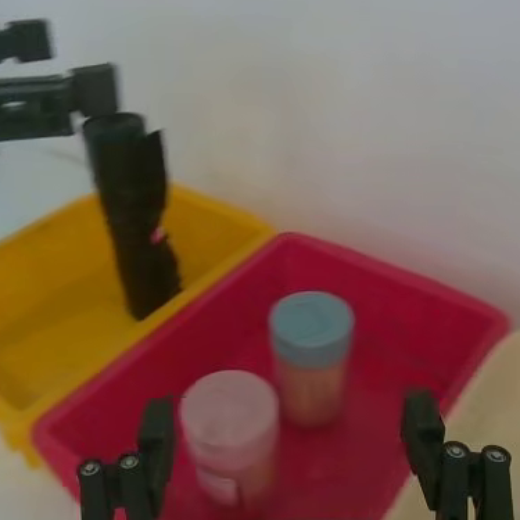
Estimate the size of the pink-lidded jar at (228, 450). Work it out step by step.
Physical size ≈ 7.7 cm
Opposite edges: (228, 370), (228, 505)
Size in pixels = 505 − 370 = 135 px
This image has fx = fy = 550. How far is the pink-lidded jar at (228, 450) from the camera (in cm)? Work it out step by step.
Distance from the camera = focal length × physical size / size in pixels = 550 × 7.7 / 135 = 31.4 cm
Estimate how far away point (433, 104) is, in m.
0.360
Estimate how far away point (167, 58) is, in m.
0.474
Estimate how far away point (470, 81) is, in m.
0.337
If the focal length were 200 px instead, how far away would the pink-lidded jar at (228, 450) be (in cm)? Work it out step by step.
Distance from the camera = focal length × physical size / size in pixels = 200 × 7.7 / 135 = 11.4 cm
